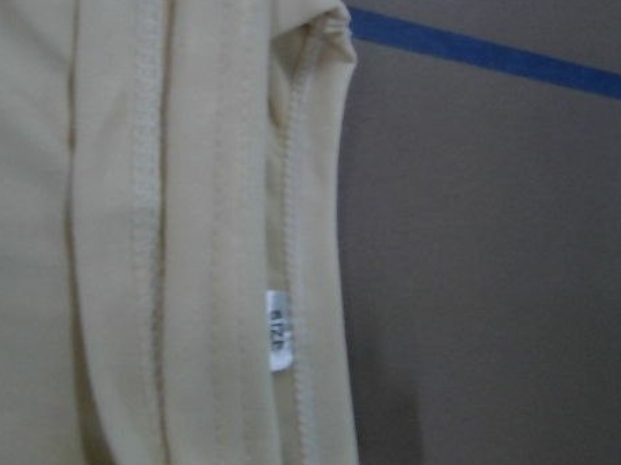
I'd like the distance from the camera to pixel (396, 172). 19.1 cm.
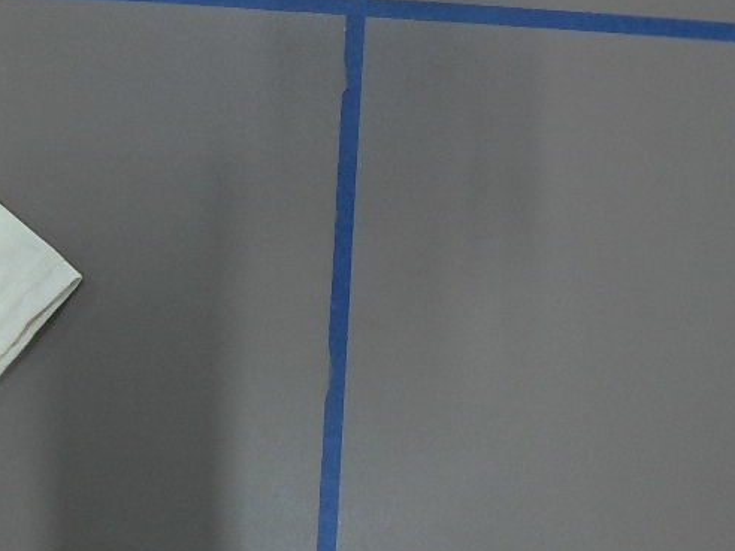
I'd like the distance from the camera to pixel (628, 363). 36.9 cm.
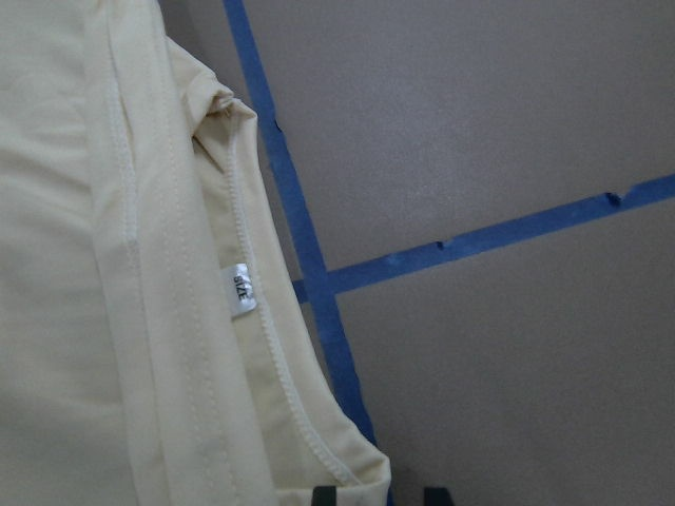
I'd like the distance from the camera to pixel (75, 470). 17.1 cm.
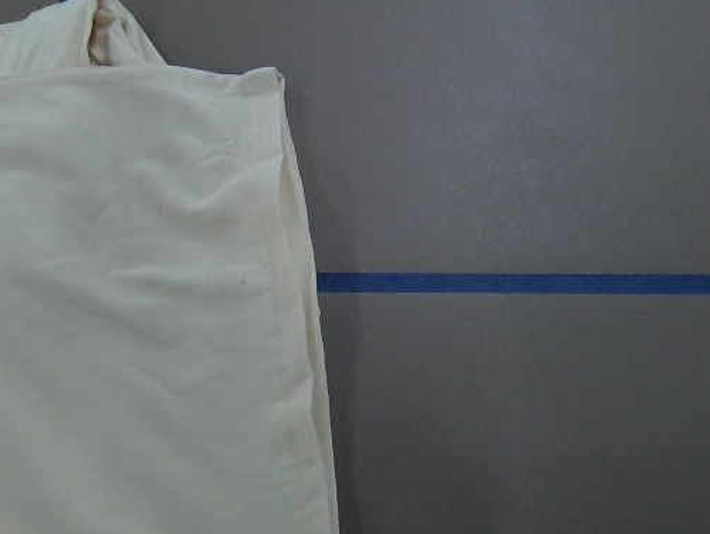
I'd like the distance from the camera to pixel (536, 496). 28.6 cm.
